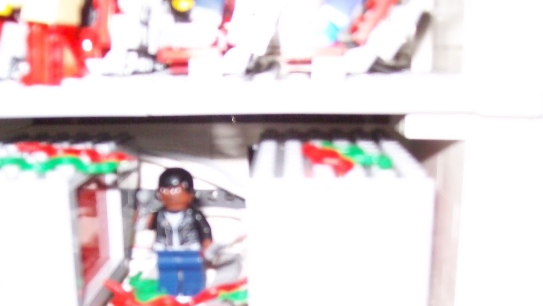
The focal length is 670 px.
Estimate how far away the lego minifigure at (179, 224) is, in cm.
22.4
